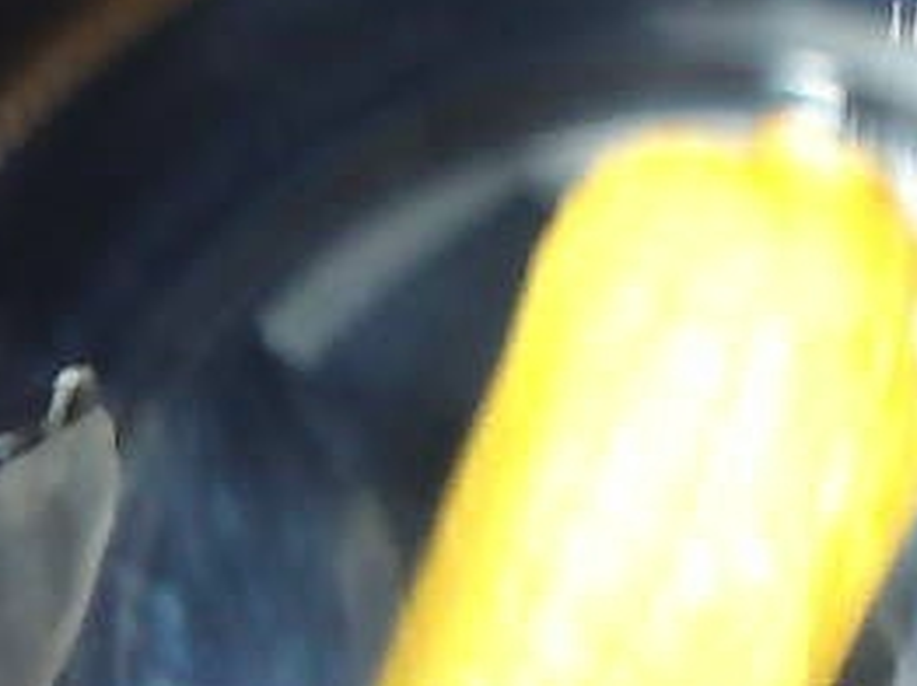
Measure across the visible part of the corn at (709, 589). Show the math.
Actual span ≈ 3.5 cm
Opposite edges: (443, 504), (856, 636)
Span in pixels = √((856 - 443)² + (636 - 504)²) = 434 px
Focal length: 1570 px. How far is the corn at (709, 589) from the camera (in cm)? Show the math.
Distance from the camera = focal length · actual span / span in pixels = 1570 · 3.5 / 434 = 12.7 cm
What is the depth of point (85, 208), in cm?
16.9
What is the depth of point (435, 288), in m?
0.184
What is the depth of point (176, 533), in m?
0.170
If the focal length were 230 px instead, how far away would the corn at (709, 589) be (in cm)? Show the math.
Distance from the camera = focal length · actual span / span in pixels = 230 · 3.5 / 434 = 1.9 cm
